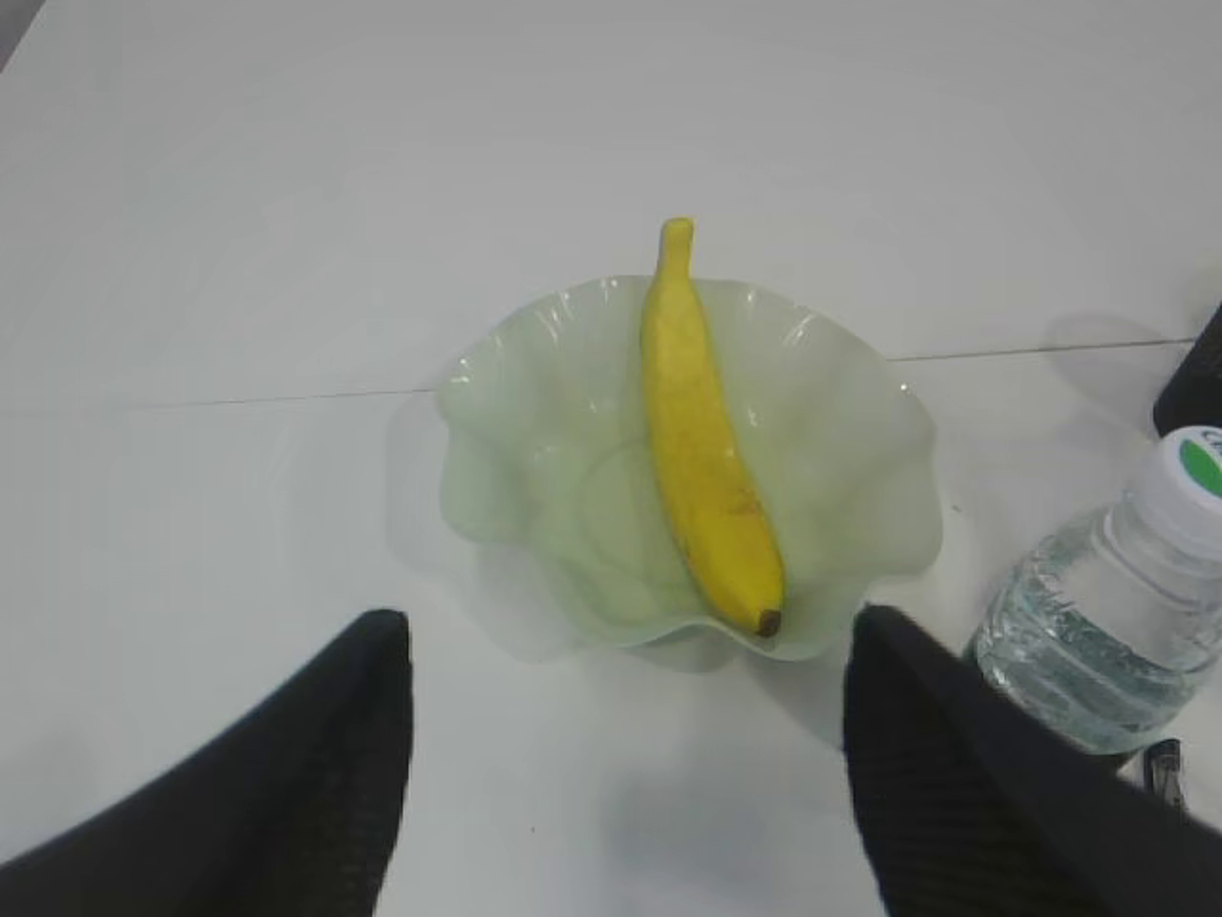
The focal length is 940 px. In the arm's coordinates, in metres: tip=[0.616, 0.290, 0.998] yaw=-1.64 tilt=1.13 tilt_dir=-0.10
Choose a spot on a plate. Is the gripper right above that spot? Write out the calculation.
Plate: pixel (841, 497)
Going straight down, the gripper lands: below the image
Error right in the image ≈ 0.117 m
Error up in the image ≈ 0.215 m
Image right, in the arm's axes = (cos(yaw), sin(yaw)) = (cos(-1.64), sin(-1.64)) = (-0.069, -0.998)
Image up, in the arm's axes = (-sin(yaw), cos(yaw)) = (0.998, -0.069)
Move = error right × image right + error up × image up = 0.117 × (-0.069, -0.998) + 0.215 × (0.998, -0.069) = (0.206, -0.132) m
New position = tip + move = (0.616, 0.290) + (0.206, -0.132) = (0.822, 0.158) m
Length of the move = √(0.206² + (-0.132)²) = 0.245 m
Lined up (within 0.02 m)? 0.245 ≥ 0.02, so no
